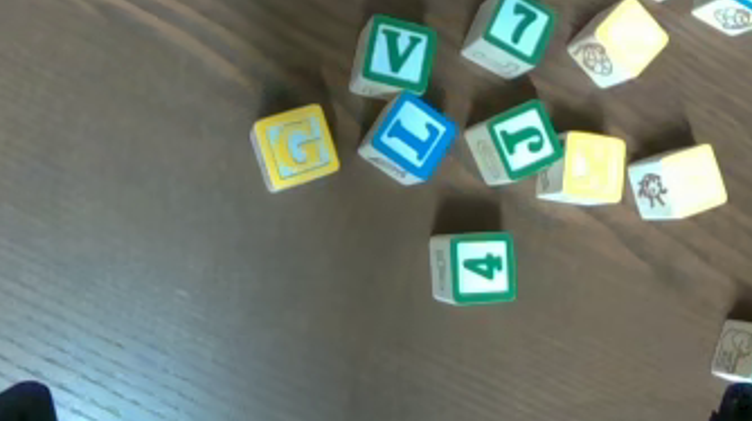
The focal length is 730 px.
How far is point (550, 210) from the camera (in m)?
0.37
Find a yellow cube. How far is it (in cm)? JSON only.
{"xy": [291, 136], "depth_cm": 31.1}
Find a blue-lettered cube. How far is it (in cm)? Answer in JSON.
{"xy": [406, 145], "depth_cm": 32.2}
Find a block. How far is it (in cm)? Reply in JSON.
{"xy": [622, 41], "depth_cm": 35.0}
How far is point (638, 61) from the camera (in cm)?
35.2
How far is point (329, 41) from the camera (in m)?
0.35
